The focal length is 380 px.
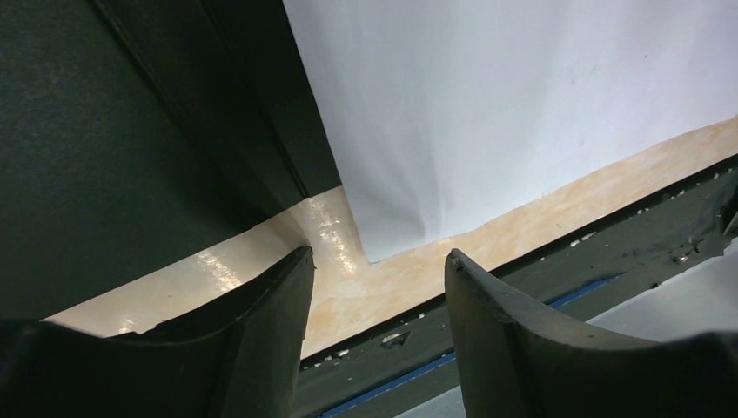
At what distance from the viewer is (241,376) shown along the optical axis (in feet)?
0.244

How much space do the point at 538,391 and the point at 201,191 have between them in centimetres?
10.3

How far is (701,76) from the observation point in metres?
0.165

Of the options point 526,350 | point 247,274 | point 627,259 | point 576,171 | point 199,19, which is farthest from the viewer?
point 627,259

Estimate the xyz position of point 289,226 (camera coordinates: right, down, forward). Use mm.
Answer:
(-32, 7, 138)

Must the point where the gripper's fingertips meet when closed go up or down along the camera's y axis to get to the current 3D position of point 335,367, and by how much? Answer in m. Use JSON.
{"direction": "down", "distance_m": 0.072}

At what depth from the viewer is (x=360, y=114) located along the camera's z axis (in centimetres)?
11.8

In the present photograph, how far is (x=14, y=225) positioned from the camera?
10.2 cm

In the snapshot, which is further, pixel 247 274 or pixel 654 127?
pixel 654 127

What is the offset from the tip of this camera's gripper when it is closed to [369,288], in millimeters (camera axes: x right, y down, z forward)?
(-3, 19, 31)

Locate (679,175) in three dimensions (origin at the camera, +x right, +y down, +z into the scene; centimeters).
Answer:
(17.7, -2.0, 21.7)

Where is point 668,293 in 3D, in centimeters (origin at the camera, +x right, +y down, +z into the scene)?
(26.2, 7.5, 33.1)

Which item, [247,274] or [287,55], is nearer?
[287,55]

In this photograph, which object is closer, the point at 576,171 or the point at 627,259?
the point at 576,171

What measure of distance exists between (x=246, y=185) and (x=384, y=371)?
0.562 feet

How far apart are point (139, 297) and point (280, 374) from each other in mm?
69

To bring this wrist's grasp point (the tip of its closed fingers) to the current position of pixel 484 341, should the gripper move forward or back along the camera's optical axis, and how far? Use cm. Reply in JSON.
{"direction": "back", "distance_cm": 5.8}

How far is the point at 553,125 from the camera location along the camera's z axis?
15.2cm

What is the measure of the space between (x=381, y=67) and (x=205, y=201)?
68 mm

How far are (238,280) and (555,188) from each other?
0.150 meters

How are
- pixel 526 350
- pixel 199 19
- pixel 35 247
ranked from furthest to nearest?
pixel 35 247, pixel 199 19, pixel 526 350

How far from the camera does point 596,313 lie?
29.9 centimetres

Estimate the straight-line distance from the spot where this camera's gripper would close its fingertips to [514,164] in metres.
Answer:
0.071

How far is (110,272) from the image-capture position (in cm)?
12.2

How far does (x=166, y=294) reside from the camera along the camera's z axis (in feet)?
0.454

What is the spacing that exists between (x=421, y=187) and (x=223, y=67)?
8.3 centimetres

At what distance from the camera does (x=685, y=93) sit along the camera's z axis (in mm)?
169
